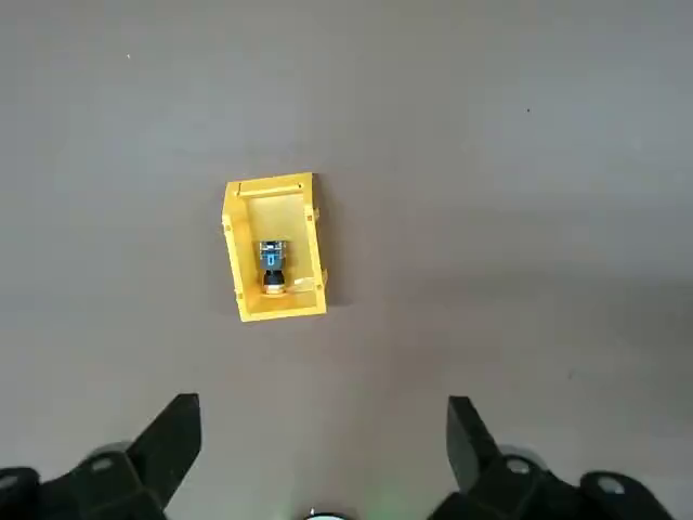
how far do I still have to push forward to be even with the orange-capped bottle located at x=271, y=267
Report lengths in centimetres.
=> around 40.9 cm
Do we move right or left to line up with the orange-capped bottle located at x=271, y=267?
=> left
